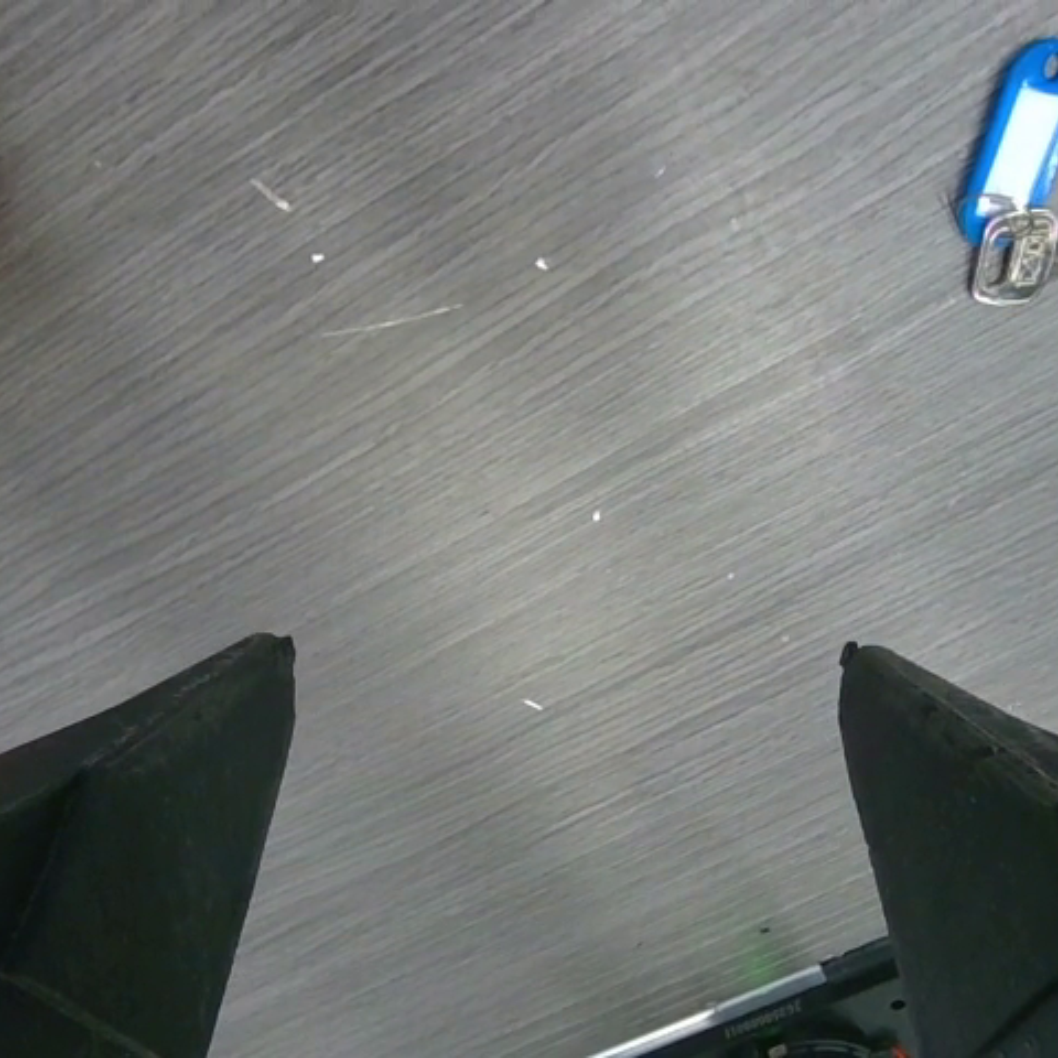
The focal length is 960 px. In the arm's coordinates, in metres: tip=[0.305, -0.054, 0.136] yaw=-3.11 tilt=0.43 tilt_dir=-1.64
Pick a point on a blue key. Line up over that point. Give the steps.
Blue key: pixel (1050, 76)
Spot straight below the gripper: (549, 409)
Gap right in the image ≈ 0.120 m
Gap up in the image ≈ 0.082 m
Image right, in the arm's axes = (cos(yaw), sin(yaw)) = (cos(-3.11), sin(-3.11)) = (-1.000, -0.032)
Image up, in the arm's axes = (-sin(yaw), cos(yaw)) = (0.032, -1.000)
Move = gap right × image right + gap up × image up = 0.120 × (-1.000, -0.032) + 0.082 × (0.032, -1.000) = (-0.117, -0.086) m
Goal = tip + move = (0.305, -0.054) + (-0.117, -0.086) = (0.188, -0.140) m
Length of the move = √((-0.117)² + (-0.086)²) = 0.145 m
Lined up before moving (within 0.02 m)? 0.145 ≥ 0.02, so no
